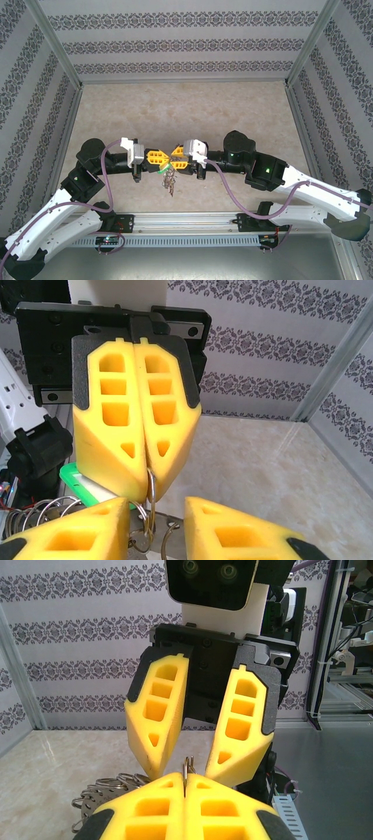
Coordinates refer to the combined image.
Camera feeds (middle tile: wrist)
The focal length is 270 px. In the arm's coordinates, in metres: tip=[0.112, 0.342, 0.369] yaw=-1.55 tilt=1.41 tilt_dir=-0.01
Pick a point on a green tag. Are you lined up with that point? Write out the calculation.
Green tag: pixel (82, 483)
Going straight down, the gripper lands at: (156, 510)
Offset right in the image: about -0.030 m
Offset up in the image: about 0.016 m
Image right, in the arm's axes = (cos(yaw), sin(yaw)) = (cos(-1.55), sin(-1.55)) = (0.021, -1.000)
Image up, in the arm's axes = (-sin(yaw), cos(yaw)) = (1.000, 0.021)
Move = offset right * image right + offset up * image up = -0.030 * (0.021, -1.000) + 0.016 * (1.000, 0.021) = (0.015, 0.030) m
Target = tip + move = (0.112, 0.342) + (0.015, 0.030) = (0.127, 0.372) m
Length of the move = sqrt(0.015^2 + 0.030^2) = 0.034 m
Lined up (within 0.02 m)? 0.034 >= 0.02, so no
